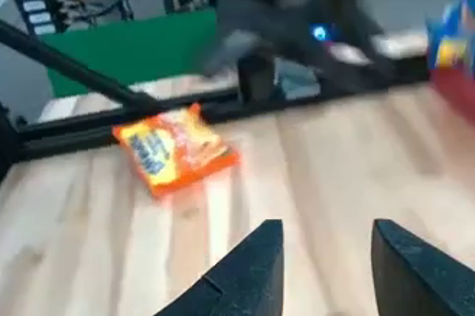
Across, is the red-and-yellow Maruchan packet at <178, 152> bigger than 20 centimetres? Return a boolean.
false
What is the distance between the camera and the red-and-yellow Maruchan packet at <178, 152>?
22.4 inches, roughly.
